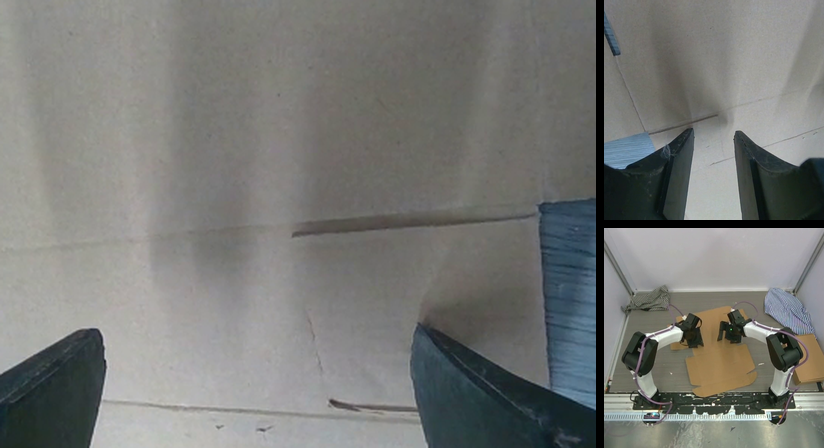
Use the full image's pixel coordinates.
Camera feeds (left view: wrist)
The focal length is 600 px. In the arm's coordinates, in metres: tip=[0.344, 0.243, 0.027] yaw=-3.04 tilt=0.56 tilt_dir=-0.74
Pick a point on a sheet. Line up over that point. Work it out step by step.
Sheet: pixel (240, 95)
Going straight down, the gripper lands at: (274, 311)
Error right in the image ≈ -0.008 m
Error up in the image ≈ 0.057 m
Image right, in the arm's axes = (cos(yaw), sin(yaw)) = (cos(-3.04), sin(-3.04)) = (-0.995, -0.101)
Image up, in the arm's axes = (-sin(yaw), cos(yaw)) = (0.101, -0.995)
Move = error right × image right + error up × image up = -0.008 × (-0.995, -0.101) + 0.057 × (0.101, -0.995) = (0.014, -0.056) m
Target = tip + move = (0.344, 0.243) + (0.014, -0.056) = (0.358, 0.187) m
Distance to move = √(0.014² + (-0.056)²) = 0.058 m
Lined up before moving (within 0.02 m)? 0.058 ≥ 0.02, so no
